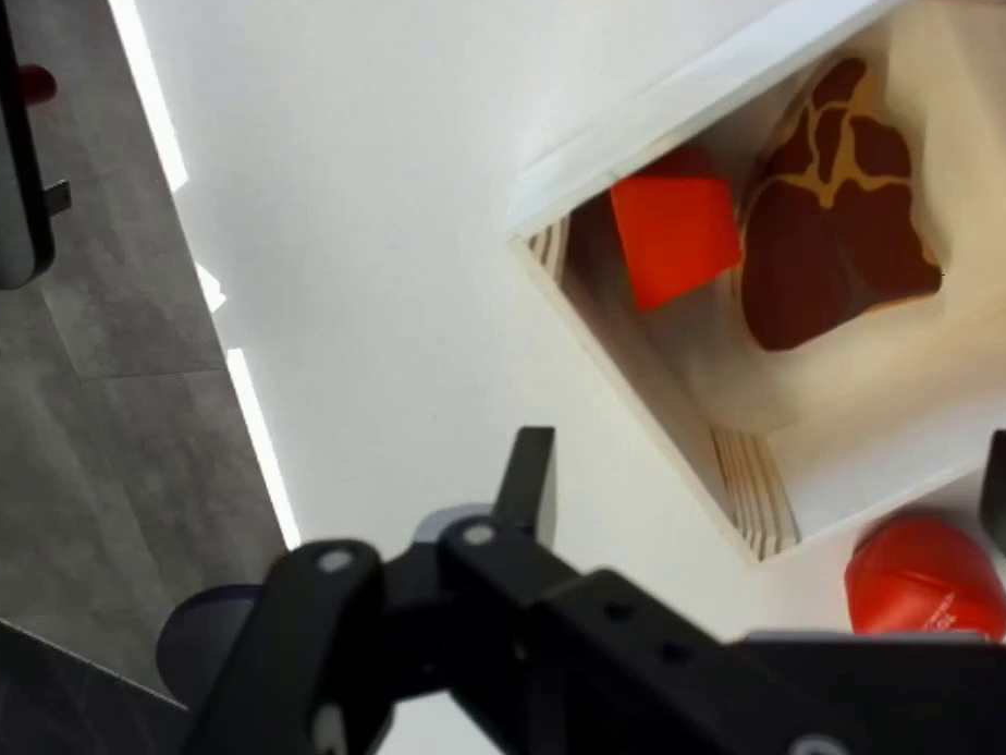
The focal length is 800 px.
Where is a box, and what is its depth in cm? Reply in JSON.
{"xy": [811, 435], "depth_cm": 28.0}
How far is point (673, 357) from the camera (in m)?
0.276
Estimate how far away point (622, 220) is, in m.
0.213
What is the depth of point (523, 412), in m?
0.287
